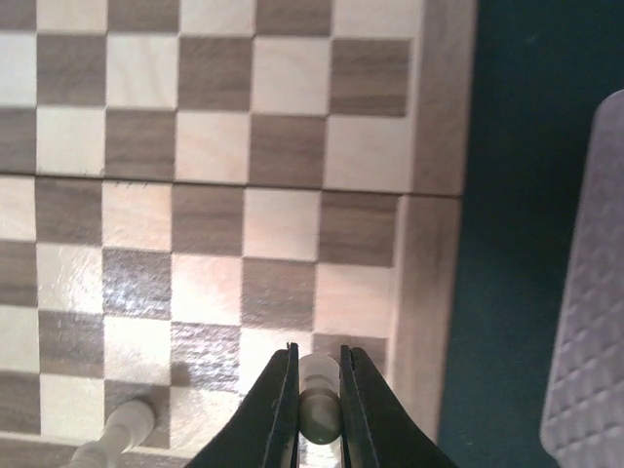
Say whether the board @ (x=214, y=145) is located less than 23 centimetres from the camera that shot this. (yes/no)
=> yes
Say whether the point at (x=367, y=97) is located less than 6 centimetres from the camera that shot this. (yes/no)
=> no
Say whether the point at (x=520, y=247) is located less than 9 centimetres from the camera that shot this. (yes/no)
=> no
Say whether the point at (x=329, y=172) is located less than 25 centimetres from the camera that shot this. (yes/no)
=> yes
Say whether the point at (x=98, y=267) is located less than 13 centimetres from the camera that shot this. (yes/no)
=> no
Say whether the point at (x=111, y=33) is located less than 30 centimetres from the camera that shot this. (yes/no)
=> yes
